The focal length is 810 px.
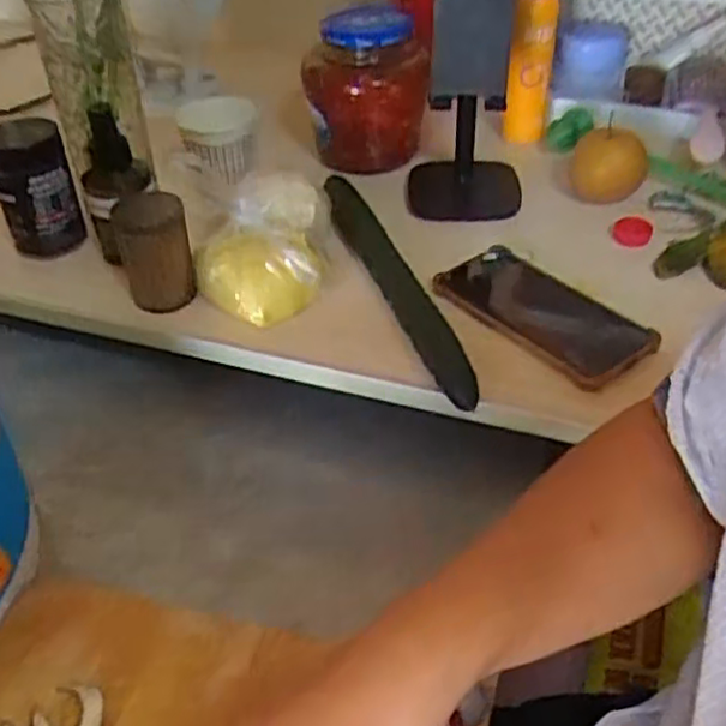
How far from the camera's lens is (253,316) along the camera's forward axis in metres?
0.613

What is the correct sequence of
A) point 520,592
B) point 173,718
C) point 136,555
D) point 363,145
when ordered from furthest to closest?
point 363,145
point 136,555
point 173,718
point 520,592

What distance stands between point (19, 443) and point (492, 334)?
36.6 centimetres

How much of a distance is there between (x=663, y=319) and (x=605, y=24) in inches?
20.16

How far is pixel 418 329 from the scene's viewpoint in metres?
0.589

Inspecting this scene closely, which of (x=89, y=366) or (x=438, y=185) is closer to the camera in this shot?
(x=89, y=366)

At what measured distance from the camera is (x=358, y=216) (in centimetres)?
69.5

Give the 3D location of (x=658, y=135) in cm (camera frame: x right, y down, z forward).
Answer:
(30.5, -23.6, 83.9)

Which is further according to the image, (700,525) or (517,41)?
(517,41)

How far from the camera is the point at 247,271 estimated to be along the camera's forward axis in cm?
60.9

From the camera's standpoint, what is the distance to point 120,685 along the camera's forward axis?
45.3 cm

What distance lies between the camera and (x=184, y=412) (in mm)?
638

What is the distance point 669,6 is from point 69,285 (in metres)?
0.729

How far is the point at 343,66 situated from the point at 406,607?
589mm

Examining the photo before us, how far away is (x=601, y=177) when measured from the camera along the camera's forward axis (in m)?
0.761

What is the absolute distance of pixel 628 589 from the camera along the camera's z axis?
0.362m

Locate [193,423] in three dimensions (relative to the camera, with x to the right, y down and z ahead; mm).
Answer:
(-133, 47, 632)

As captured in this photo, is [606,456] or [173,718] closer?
[606,456]

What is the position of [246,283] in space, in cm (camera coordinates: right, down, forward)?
(-8.7, -5.9, 60.6)

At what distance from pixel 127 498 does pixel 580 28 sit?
2.461ft

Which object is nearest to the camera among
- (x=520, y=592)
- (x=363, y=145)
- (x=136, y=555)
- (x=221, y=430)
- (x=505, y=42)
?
(x=520, y=592)

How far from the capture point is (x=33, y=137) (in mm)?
709

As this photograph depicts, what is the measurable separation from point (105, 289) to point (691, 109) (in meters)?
0.619
